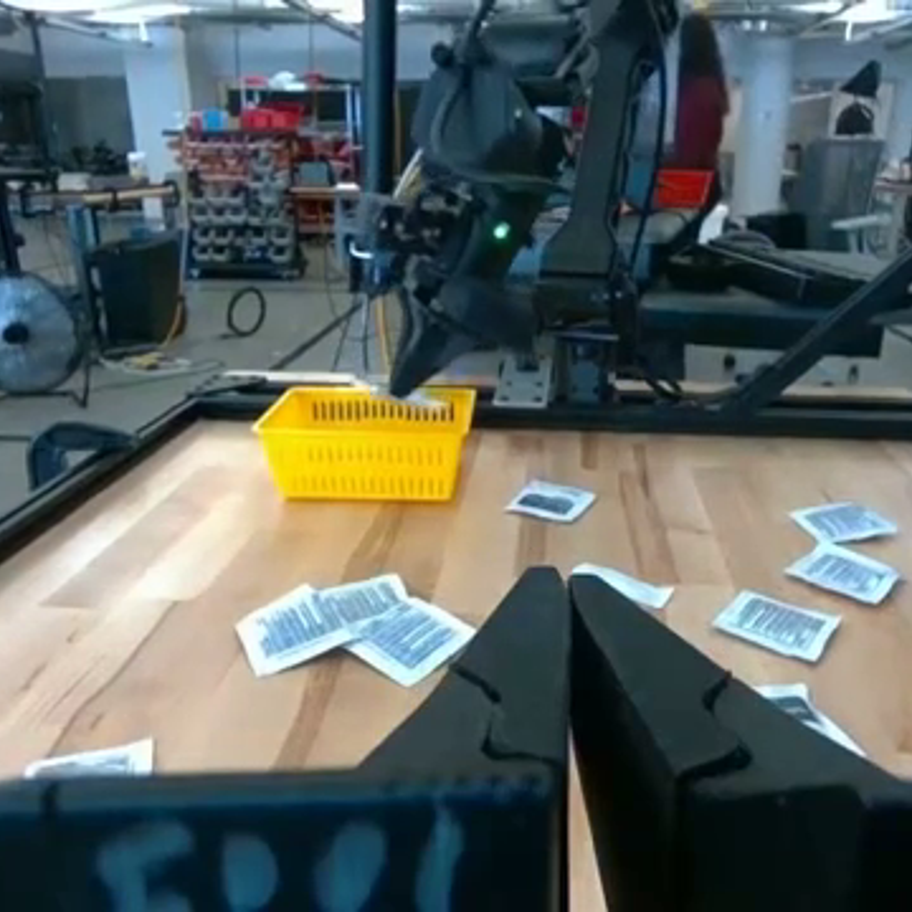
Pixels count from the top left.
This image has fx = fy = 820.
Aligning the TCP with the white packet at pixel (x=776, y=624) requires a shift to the right.
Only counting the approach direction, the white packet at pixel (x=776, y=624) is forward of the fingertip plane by 11 in.
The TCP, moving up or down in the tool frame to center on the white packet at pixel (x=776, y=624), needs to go 7 in down.
